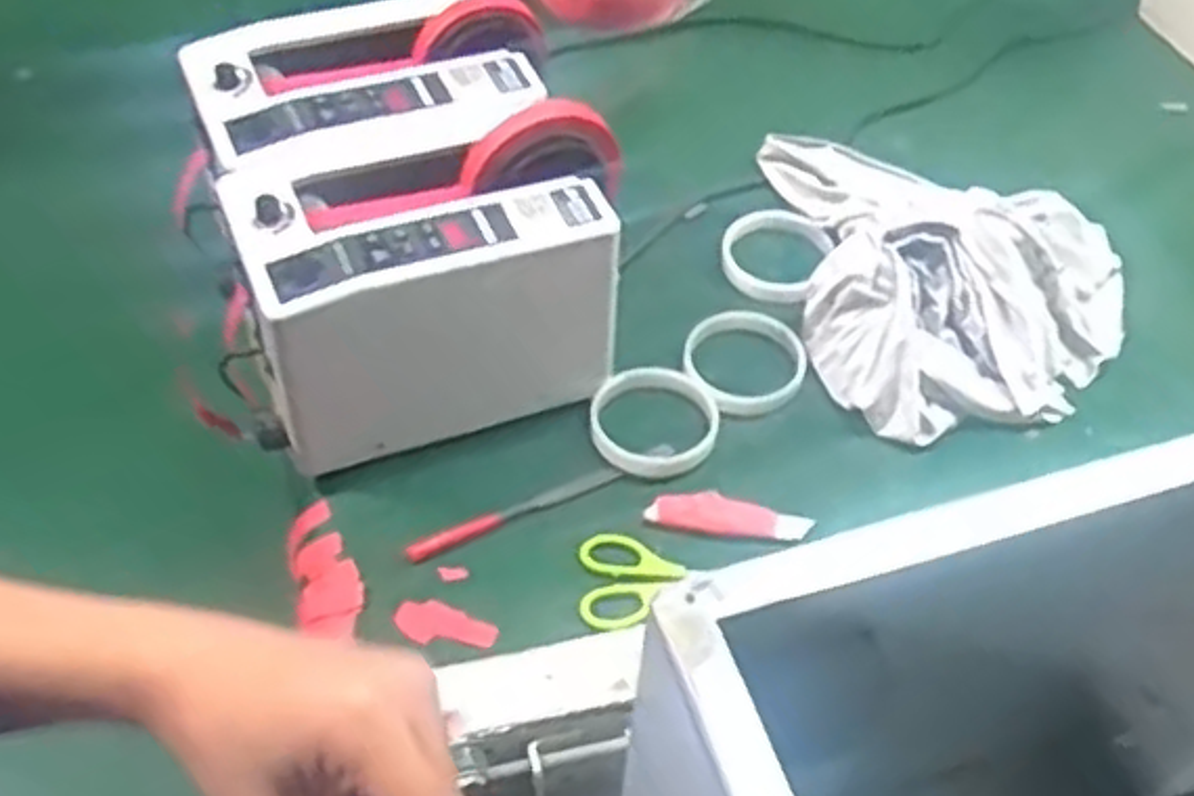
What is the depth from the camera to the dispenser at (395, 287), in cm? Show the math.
Opposite edges: (249, 317), (620, 222)
True span across the view ≈ 24.0 cm
Apparent span = √((620 − 249)² + (317 − 222)²) = 383 px
Focal length ≈ 1190 px
Distance = focal length × true span ÷ apparent span = 1190 × 24.0 ÷ 383 = 74.6 cm
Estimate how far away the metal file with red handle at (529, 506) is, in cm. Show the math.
Opposite edges: (405, 558), (671, 452)
True span across the view ≈ 17.8 cm
Apparent span = √((671 − 405)² + (558 − 452)²) = 286 px
Distance = focal length × true span ÷ apparent span = 1190 × 17.8 ÷ 286 = 74.1 cm
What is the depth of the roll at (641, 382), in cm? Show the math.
Opposite edges: (588, 423), (720, 423)
True span across the view ≈ 8.6 cm
Apparent span = 720 − 588 = 132 px
Distance = focal length × true span ÷ apparent span = 1190 × 8.6 ÷ 132 = 77.5 cm
